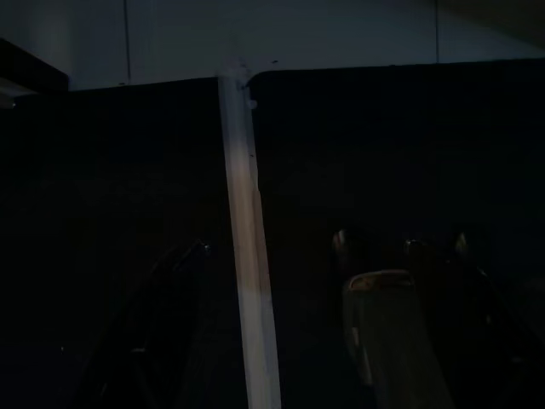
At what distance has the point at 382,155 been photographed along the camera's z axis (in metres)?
0.638

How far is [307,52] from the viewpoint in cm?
64.2

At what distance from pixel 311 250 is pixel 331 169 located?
156 mm

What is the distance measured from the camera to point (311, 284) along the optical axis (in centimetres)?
64.9

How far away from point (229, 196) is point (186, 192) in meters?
0.081

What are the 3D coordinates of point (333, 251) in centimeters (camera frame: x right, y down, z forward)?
(10.7, 9.3, 64.7)

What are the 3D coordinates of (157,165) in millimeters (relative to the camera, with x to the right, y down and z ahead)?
(-227, -69, 653)

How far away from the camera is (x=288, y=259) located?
65.1cm

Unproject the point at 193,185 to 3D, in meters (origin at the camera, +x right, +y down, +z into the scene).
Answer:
(-0.157, -0.032, 0.652)

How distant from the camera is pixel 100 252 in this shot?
2.163 ft

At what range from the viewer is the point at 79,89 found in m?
0.664

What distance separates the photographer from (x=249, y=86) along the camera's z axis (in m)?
0.646

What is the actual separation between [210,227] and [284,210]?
144 mm

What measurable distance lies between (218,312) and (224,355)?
88 millimetres

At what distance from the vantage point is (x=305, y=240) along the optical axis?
0.648 meters

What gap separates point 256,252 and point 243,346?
0.186 meters

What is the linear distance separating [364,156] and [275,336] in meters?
0.383

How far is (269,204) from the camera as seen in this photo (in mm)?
650
